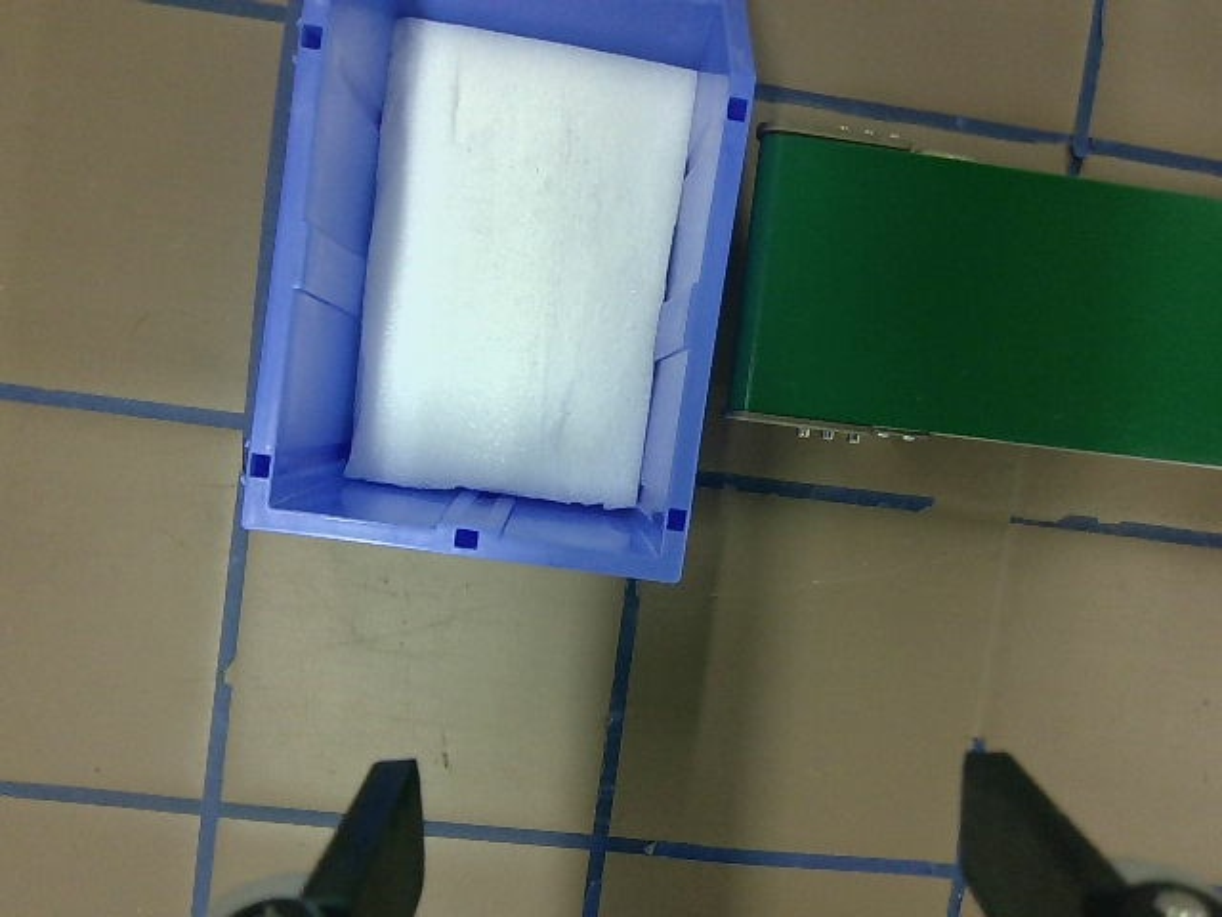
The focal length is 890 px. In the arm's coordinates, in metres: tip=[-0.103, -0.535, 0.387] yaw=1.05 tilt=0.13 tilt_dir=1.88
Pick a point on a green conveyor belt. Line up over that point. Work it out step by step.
Green conveyor belt: pixel (930, 295)
Spot straight below the gripper: (601, 579)
Error right in the image ~ 0.187 m
Error up in the image ~ 0.138 m
Image right, in the arm's axes = (cos(yaw), sin(yaw)) = (cos(1.05), sin(1.05)) = (0.498, 0.867)
Image up, in the arm's axes = (-sin(yaw), cos(yaw)) = (-0.867, 0.498)
Move = error right * image right + error up * image up = 0.187 * (0.498, 0.867) + 0.138 * (-0.867, 0.498) = (-0.027, 0.231) m
New position = tip + move = (-0.103, -0.535) + (-0.027, 0.231) = (-0.130, -0.304) m
Distance to move = sqrt((-0.027)**2 + 0.231**2) = 0.233 m
Lined up before moving (within 0.02 m)? 0.233 >= 0.02, so no
